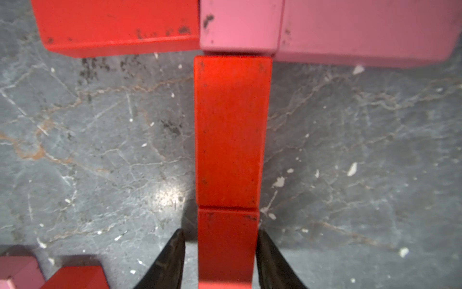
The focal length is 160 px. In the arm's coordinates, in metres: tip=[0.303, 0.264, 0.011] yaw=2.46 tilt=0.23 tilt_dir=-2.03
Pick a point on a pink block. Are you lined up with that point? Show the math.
Pink block: at (239, 24)
Spot straight below the gripper: (223, 237)
Offset right in the picture ≈ 0.005 m
Offset up in the picture ≈ 0.097 m
Picture right, in the arm's axes = (cos(yaw), sin(yaw)) = (cos(2.46), sin(2.46)) = (-0.777, 0.630)
Picture up, in the arm's axes = (-sin(yaw), cos(yaw)) = (-0.630, -0.777)
Move = offset right × picture right + offset up × picture up = 0.005 × (-0.777, 0.630) + 0.097 × (-0.630, -0.777) = (-0.065, -0.072) m
Target = tip + move = (0.303, 0.264) + (-0.065, -0.072) = (0.238, 0.192) m
Distance to move = √((-0.065)² + (-0.072)²) = 0.097 m
Lined up (within 0.02 m)? 0.097 ≥ 0.02, so no
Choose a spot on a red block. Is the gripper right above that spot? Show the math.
Red block: at (84, 28)
Spot straight below the gripper: (223, 237)
Offset right in the picture ≈ -0.053 m
Offset up in the picture ≈ 0.096 m
Picture right, in the arm's axes = (cos(yaw), sin(yaw)) = (cos(2.46), sin(2.46)) = (-0.777, 0.630)
Picture up, in the arm's axes = (-sin(yaw), cos(yaw)) = (-0.630, -0.777)
Move = offset right × picture right + offset up × picture up = -0.053 × (-0.777, 0.630) + 0.096 × (-0.630, -0.777) = (-0.019, -0.108) m
Target = tip + move = (0.303, 0.264) + (-0.019, -0.108) = (0.284, 0.156) m
Distance to move = √((-0.019)² + (-0.108)²) = 0.110 m
Lined up (within 0.02 m)? 0.110 ≥ 0.02, so no
